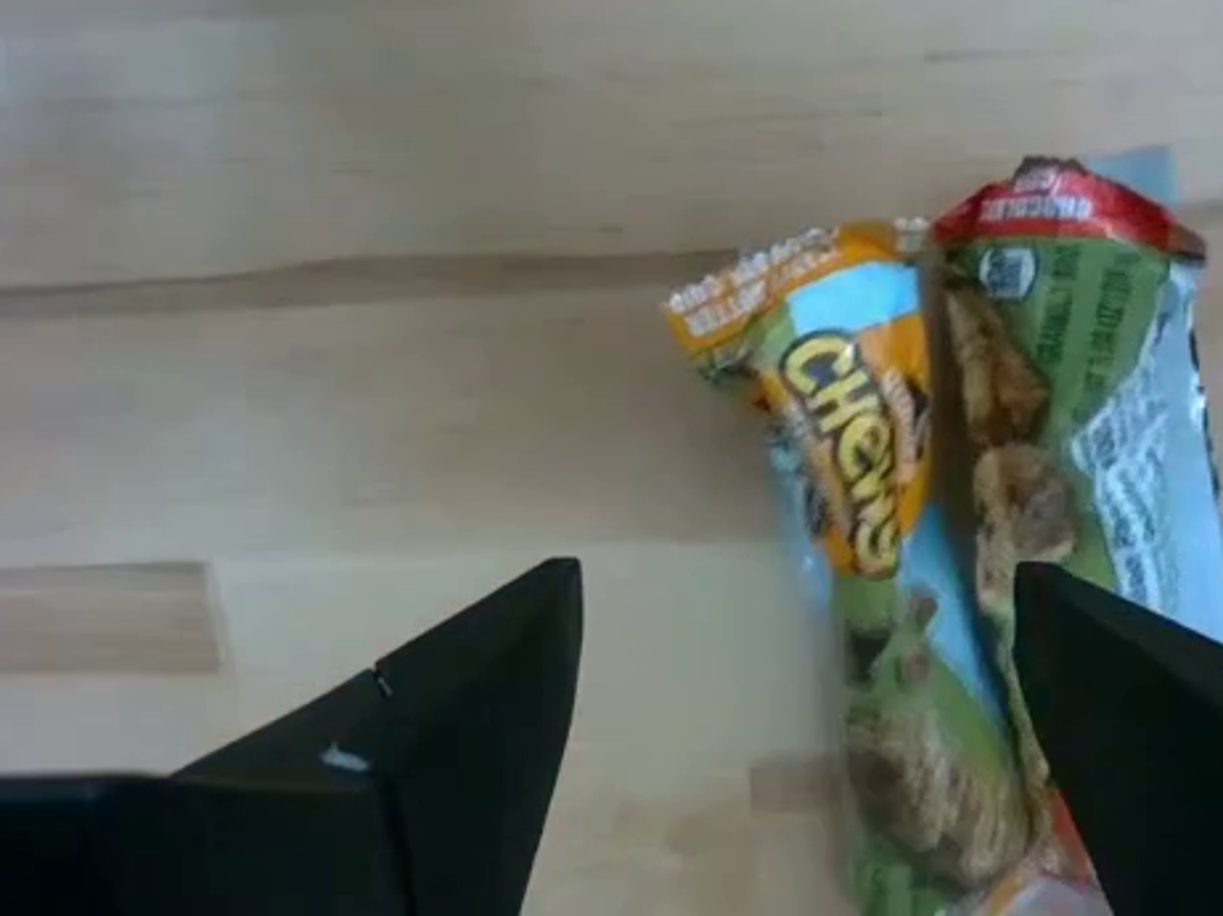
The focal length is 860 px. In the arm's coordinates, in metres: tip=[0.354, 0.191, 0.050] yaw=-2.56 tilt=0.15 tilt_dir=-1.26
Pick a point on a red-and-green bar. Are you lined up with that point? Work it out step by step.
Red-and-green bar: pixel (1089, 401)
Where the gripper would land: (768, 510)
Offset right in the image ≈ 0.043 m
Offset up in the image ≈ 0.023 m
Image right, in the arm's axes = (cos(yaw), sin(yaw)) = (cos(-2.56), sin(-2.56)) = (-0.836, -0.549)
Image up, in the arm's axes = (-sin(yaw), cos(yaw)) = (0.549, -0.836)
Move = offset right · image right + offset up · image up = 0.043 · (-0.836, -0.549) + 0.023 · (0.549, -0.836) = (-0.023, -0.043) m
New position = tip + move = (0.354, 0.191) + (-0.023, -0.043) = (0.331, 0.148) m
Distance to move = √((-0.023)² + (-0.043)²) = 0.049 m
Lined up (within 0.02 m)? 0.049 ≥ 0.02, so no
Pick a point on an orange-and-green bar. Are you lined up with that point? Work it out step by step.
Orange-and-green bar: pixel (859, 493)
Where the gripper would land: (768, 510)
Offset right in the image ≈ 0.009 m
Offset up in the image ≈ 0.011 m
Image right, in the arm's axes = (cos(yaw), sin(yaw)) = (cos(-2.56), sin(-2.56)) = (-0.836, -0.549)
Image up, in the arm's axes = (-sin(yaw), cos(yaw)) = (0.549, -0.836)
Move = offset right · image right + offset up · image up = 0.009 · (-0.836, -0.549) + 0.011 · (0.549, -0.836) = (-0.001, -0.014) m
New position = tip + move = (0.354, 0.191) + (-0.001, -0.014) = (0.353, 0.177) m
Distance to move = √((-0.001)² + (-0.014)²) = 0.014 m
Lined up (within 0.02 m)? 0.014 < 0.02, so yes
